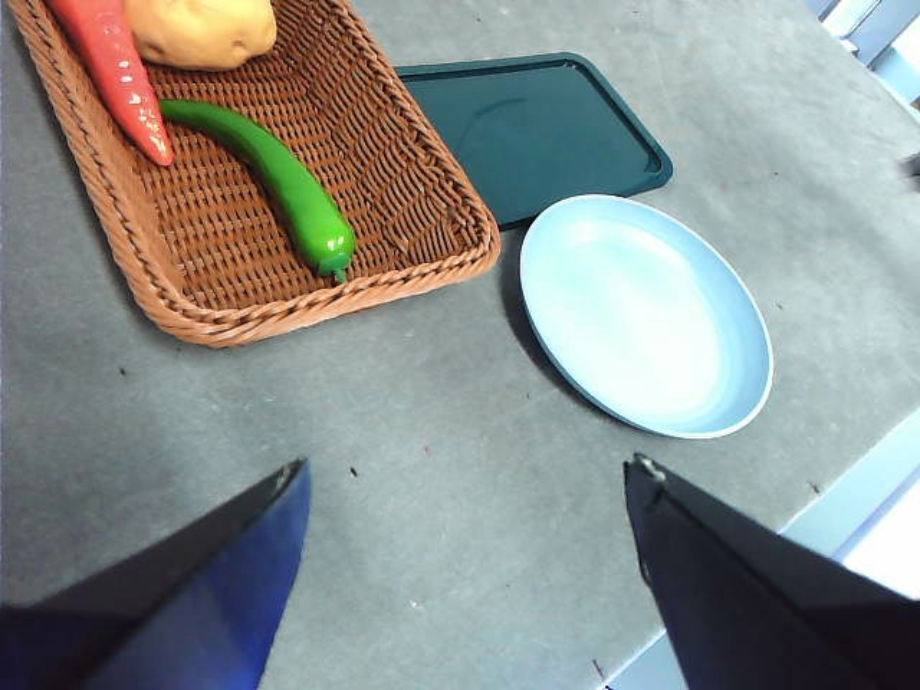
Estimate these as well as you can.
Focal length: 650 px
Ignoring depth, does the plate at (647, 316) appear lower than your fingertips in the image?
No.
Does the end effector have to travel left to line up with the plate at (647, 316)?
No.
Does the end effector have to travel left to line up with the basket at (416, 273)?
Yes.
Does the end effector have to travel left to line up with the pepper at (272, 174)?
Yes.
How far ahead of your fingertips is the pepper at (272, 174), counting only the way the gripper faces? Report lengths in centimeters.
~26.5cm.
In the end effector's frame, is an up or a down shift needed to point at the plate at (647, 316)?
Down.
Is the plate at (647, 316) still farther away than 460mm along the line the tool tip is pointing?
No.
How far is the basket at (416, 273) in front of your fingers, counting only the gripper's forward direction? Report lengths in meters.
~0.214m.
